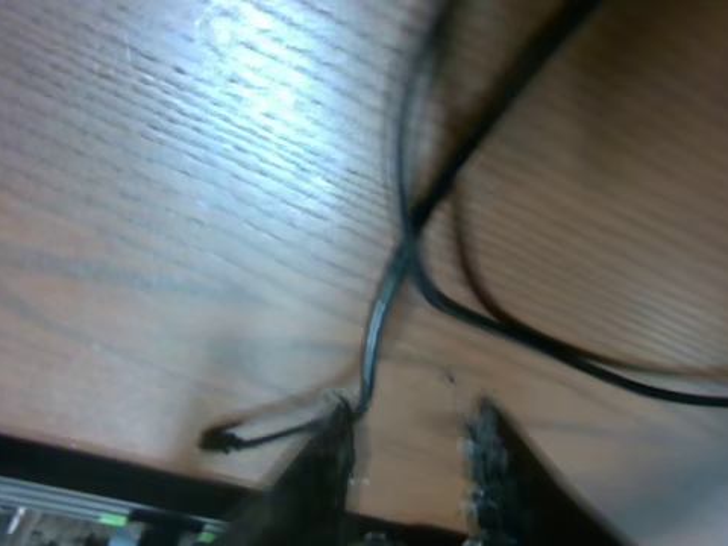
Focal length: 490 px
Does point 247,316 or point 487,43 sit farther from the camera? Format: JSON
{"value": "point 247,316"}

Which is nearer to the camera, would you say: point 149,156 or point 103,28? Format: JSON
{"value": "point 103,28"}

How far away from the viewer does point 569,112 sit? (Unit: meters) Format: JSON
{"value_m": 0.108}

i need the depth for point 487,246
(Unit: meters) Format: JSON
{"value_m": 0.141}

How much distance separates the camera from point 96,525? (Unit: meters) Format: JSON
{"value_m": 0.324}

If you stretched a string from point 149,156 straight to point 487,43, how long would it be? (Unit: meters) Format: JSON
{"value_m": 0.089}

